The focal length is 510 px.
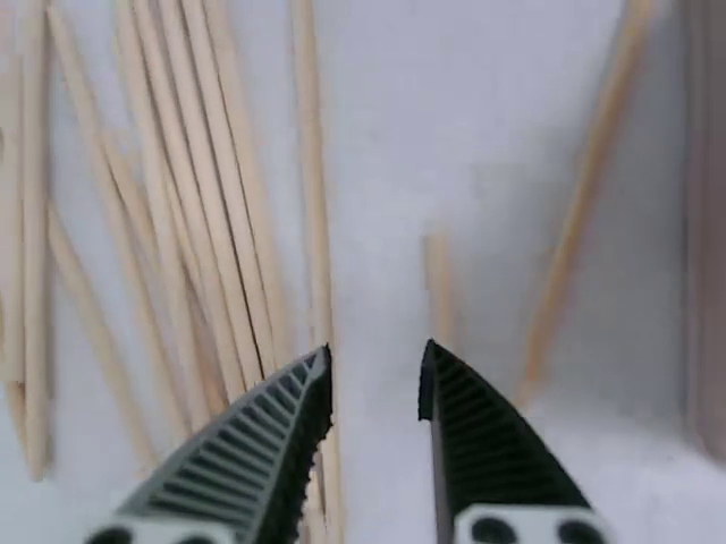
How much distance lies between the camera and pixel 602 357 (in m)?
0.151

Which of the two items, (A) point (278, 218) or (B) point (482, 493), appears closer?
(B) point (482, 493)

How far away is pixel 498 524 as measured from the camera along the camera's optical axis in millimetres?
75

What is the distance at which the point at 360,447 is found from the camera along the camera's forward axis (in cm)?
17.5

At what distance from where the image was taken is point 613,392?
0.152m

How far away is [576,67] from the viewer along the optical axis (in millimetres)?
137

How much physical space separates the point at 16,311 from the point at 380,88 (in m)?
0.153

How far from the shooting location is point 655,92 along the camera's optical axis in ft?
0.435

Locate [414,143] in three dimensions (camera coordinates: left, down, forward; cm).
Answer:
(-1.5, -3.9, 15.1)

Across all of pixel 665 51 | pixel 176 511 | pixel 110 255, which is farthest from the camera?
pixel 110 255

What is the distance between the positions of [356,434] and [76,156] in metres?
0.133

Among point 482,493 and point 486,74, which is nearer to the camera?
point 482,493

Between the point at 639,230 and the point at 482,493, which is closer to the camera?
the point at 482,493

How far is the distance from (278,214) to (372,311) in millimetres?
43

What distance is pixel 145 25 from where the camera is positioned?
0.154 meters

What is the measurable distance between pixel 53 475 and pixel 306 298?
13.3cm

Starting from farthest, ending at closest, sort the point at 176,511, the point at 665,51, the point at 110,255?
the point at 110,255
the point at 665,51
the point at 176,511

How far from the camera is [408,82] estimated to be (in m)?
0.147

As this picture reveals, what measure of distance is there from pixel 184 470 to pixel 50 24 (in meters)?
0.154

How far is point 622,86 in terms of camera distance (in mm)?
134

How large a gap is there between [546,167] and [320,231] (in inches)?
2.70

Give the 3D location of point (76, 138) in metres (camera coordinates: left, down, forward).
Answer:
(0.096, -0.045, 0.171)

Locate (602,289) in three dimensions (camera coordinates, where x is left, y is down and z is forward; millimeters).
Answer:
(-68, 4, 146)
